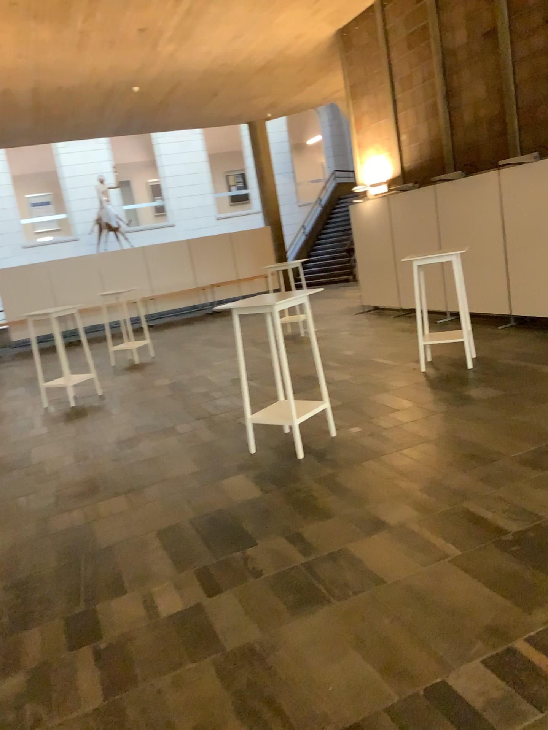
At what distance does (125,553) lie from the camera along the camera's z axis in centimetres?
342

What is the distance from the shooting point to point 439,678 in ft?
6.97

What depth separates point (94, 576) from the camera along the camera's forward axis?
3.23 metres

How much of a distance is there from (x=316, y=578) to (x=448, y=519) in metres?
0.81

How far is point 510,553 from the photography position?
9.13ft

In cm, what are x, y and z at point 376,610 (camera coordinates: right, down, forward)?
(44, 106, 255)

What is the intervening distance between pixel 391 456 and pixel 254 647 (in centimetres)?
199

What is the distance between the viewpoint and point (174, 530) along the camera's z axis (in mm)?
3598

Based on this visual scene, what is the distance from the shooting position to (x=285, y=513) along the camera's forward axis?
3.59m

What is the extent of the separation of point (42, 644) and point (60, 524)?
129 cm

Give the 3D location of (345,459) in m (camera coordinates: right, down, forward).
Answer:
(0.51, 0.71, 4.24)

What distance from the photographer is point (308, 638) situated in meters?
2.44

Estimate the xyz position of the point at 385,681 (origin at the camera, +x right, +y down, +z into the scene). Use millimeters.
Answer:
(399, 1149, 2150)

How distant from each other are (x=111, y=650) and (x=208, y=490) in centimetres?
158

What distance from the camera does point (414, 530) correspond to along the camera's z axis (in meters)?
3.14

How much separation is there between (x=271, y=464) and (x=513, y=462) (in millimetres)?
1636

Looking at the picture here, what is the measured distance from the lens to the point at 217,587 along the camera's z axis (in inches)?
115
